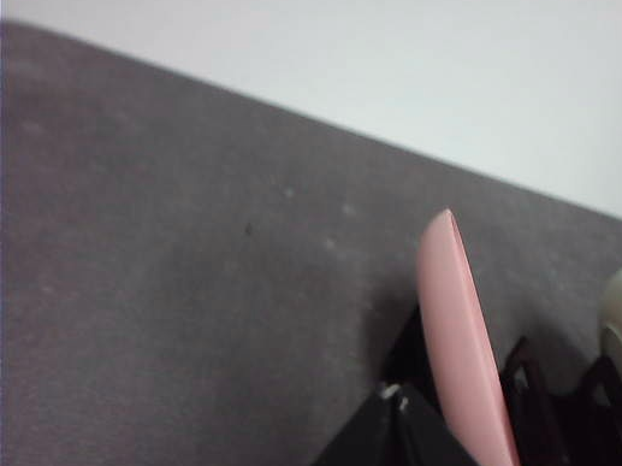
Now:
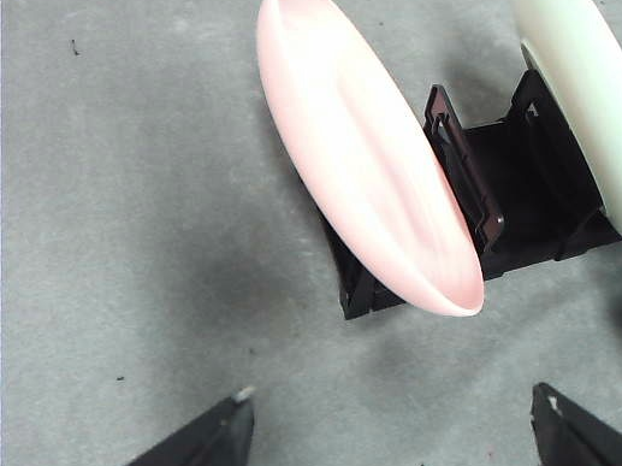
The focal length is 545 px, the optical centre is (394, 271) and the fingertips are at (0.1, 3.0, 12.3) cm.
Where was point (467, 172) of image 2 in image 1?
[538, 414]
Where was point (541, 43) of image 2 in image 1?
out of view
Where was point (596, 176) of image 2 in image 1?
out of view
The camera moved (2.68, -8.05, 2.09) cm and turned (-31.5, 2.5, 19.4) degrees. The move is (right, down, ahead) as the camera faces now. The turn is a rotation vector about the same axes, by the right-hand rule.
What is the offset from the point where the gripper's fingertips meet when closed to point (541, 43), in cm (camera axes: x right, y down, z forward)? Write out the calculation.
Same point in image 1: out of view, so can't triangulate
Depth by eye ~ 28.1 cm
Right of the camera = (x - centre x) * depth / focal length = (541 - 394) * 28.1 / 545 = 7.6 cm
Down from the camera = (y - centre y) * depth / focal length = (43 - 271) * 28.1 / 545 = -11.8 cm
Offset = (right, down, depth) - fingertips = (7.6, -11.8, 28.1) - (0.1, 3.0, 12.3) = (7.5, -14.8, 15.8) cm
Between the fingers? no
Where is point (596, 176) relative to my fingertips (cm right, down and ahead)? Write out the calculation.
Same point in image 1: out of view, so can't triangulate
Depth by eye ~ 29.6 cm
Right of the camera = (x - centre x) * depth / focal length = (596 - 394) * 29.6 / 545 = 11.0 cm
Down from the camera = (y - centre y) * depth / focal length = (176 - 271) * 29.6 / 545 = -5.2 cm
Offset = (right, down, depth) - fingertips = (11.0, -5.2, 29.6) - (0.1, 3.0, 12.3) = (10.9, -8.2, 17.3) cm
Between the fingers? no
